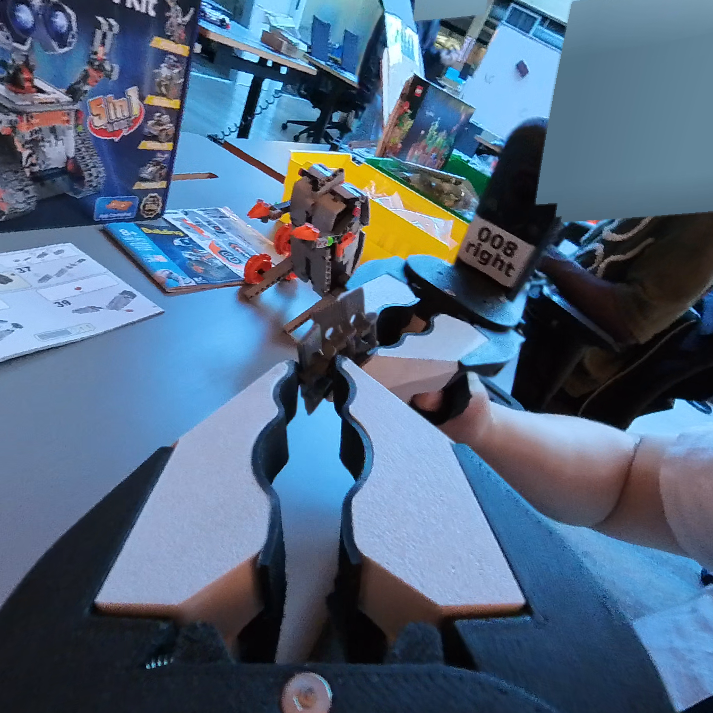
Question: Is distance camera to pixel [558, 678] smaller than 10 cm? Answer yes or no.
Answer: yes

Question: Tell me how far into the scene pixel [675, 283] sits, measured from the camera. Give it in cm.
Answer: 99.2 cm

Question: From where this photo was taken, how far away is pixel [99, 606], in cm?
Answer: 5.7 cm

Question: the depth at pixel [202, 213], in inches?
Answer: 23.7 in

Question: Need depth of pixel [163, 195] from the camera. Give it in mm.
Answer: 521 mm

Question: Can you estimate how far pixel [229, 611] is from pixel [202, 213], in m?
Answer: 0.621 m

